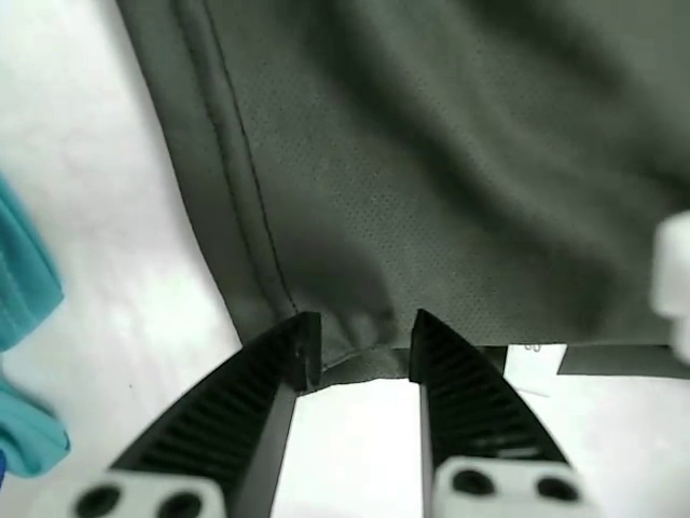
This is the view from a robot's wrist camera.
[request] How much is the distance from the teal cloth @ x=22, y=281 to the surface at x=584, y=441? No need to be exact. Reply in plain English.
[reply] As the crow flies, the teal cloth @ x=22, y=281 to the surface at x=584, y=441 is 194 millimeters.
[request] What's the camera depth reading for the teal cloth @ x=22, y=281? No need to be exact. Reply in plain English.
[reply] The camera sees the teal cloth @ x=22, y=281 at a depth of 138 millimeters.
[request] Find the depth of the surface at x=584, y=441. No need to be exact. Reply in plain English.
[reply] The scene depth at the surface at x=584, y=441 is 179 millimeters.
[request] Can you estimate how far the surface at x=129, y=259 is from the surface at x=431, y=244? No need to be exact. Reply in plain English.
[reply] The estimated distance from the surface at x=129, y=259 to the surface at x=431, y=244 is 89 millimeters.
[request] Along the viewing direction, how far away is the surface at x=96, y=213? No need to be exact. Reply in plain English.
[reply] From the viewpoint of this photo, the surface at x=96, y=213 is 139 millimeters away.
[request] Could you check if the surface at x=431, y=244 is closer to the camera than 300 millimeters? Answer yes or no.
[reply] Yes
